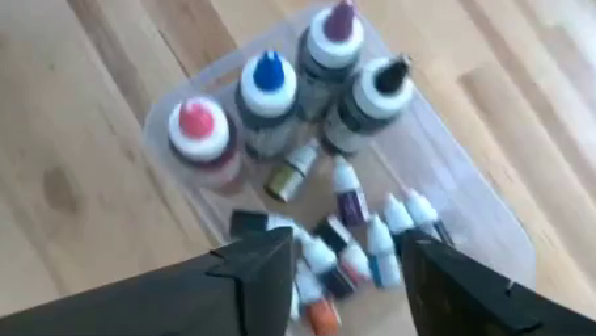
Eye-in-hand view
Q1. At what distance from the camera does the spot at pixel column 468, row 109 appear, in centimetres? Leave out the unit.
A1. 32.5

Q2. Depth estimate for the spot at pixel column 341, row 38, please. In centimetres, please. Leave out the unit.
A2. 21.3

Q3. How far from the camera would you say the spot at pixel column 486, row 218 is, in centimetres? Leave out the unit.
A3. 31.2

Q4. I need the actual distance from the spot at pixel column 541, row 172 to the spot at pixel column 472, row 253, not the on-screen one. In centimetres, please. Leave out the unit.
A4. 8.8

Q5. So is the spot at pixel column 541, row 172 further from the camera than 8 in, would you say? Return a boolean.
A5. true

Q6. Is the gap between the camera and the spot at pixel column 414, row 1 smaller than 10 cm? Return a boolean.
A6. false

